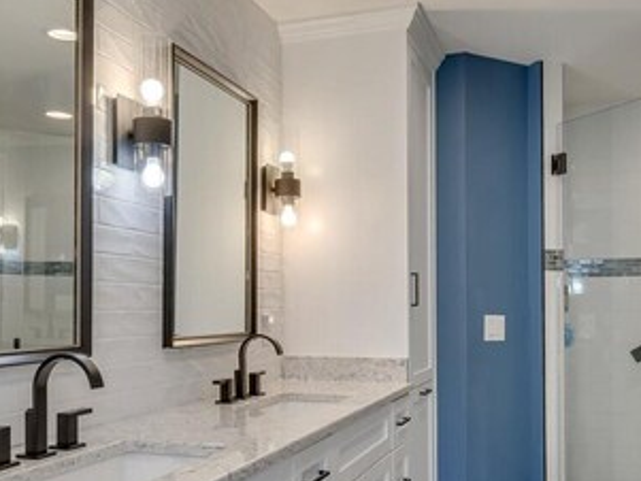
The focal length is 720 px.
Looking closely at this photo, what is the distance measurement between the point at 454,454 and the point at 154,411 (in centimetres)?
176

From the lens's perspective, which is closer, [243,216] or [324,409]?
[324,409]

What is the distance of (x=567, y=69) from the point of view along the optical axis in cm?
381

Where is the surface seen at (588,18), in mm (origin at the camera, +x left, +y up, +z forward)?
(-1147, 946, 3122)

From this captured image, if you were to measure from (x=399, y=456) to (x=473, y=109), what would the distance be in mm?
1741

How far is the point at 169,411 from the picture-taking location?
2182 mm

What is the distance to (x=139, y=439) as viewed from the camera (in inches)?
68.7

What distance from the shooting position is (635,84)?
4057mm

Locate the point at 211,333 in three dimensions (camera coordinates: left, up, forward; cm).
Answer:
(37, -32, 248)

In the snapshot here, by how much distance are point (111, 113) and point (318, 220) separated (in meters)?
1.27

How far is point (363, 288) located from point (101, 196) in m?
1.35

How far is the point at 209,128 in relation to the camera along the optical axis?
258 centimetres

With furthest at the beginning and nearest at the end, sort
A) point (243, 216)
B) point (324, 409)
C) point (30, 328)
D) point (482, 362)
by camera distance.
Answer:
1. point (482, 362)
2. point (243, 216)
3. point (324, 409)
4. point (30, 328)

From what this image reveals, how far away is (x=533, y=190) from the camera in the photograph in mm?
3679

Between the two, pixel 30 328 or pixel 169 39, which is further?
pixel 169 39

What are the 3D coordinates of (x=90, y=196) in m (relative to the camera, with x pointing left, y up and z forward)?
(0.59, 0.11, 1.89)

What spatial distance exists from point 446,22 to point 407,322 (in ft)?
4.36

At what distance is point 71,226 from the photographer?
1835 mm

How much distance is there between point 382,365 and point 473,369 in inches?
27.5

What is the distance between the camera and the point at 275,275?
10.0 ft

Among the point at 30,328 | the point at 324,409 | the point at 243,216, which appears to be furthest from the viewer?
the point at 243,216

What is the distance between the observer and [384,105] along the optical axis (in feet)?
10.1

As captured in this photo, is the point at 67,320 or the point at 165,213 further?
the point at 165,213
